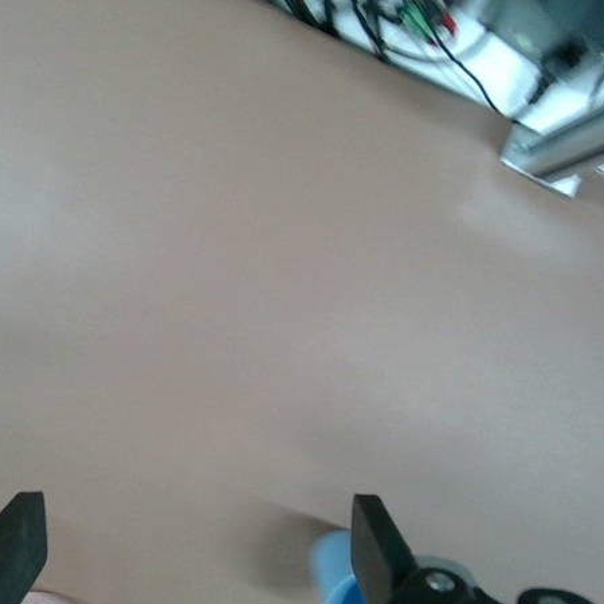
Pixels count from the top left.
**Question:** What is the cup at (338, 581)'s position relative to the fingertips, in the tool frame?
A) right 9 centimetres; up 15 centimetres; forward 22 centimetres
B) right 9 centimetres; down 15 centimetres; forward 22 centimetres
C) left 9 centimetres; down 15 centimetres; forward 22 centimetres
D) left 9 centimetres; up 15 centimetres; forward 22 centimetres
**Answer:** B

